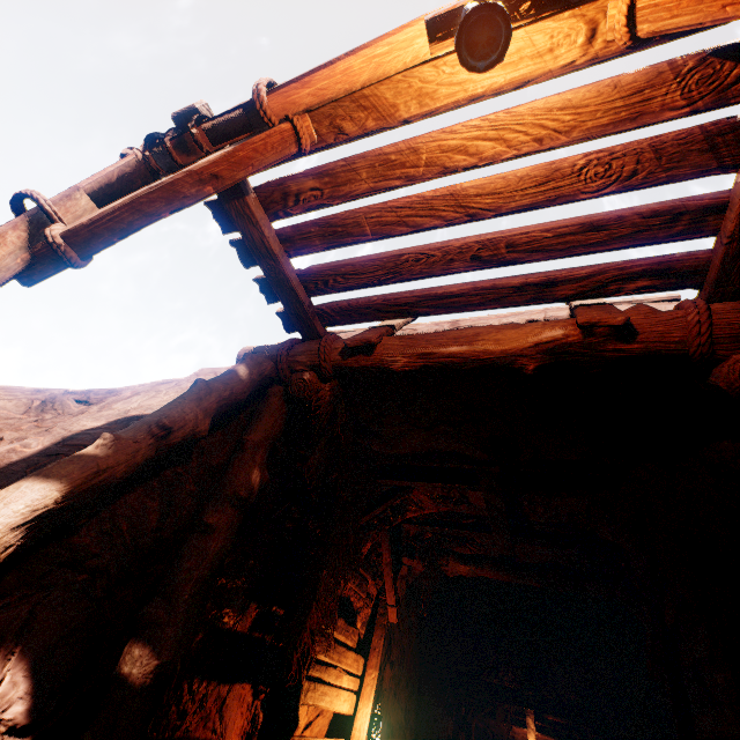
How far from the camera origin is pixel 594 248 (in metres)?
2.97

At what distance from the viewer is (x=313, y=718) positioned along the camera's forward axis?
232 inches

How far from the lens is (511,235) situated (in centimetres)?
305

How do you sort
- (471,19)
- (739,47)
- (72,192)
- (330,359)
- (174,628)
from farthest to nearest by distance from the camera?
(330,359)
(174,628)
(72,192)
(739,47)
(471,19)

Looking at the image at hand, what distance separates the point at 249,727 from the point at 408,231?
20.2 feet

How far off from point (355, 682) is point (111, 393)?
6005 mm

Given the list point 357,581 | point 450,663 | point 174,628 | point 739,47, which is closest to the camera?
point 739,47

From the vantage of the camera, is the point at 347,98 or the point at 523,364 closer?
the point at 347,98

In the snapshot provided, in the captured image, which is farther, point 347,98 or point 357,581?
point 357,581

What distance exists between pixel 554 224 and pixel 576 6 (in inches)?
50.1

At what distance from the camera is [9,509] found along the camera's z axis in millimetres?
2115

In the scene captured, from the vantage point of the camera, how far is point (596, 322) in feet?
9.61

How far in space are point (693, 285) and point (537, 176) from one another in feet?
5.20

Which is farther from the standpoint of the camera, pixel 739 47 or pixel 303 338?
pixel 303 338

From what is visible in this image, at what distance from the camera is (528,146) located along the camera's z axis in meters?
2.59

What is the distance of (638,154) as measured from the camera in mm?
2467

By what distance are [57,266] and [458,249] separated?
2.96 m

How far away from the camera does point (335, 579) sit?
14.9ft

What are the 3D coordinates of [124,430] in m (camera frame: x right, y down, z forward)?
(-1.91, 0.47, 2.88)

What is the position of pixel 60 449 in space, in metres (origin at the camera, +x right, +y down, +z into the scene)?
(-2.36, 0.60, 2.82)

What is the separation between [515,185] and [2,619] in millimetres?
4380

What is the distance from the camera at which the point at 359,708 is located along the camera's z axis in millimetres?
5789

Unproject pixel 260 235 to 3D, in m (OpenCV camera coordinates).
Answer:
(-1.03, -1.27, 3.48)
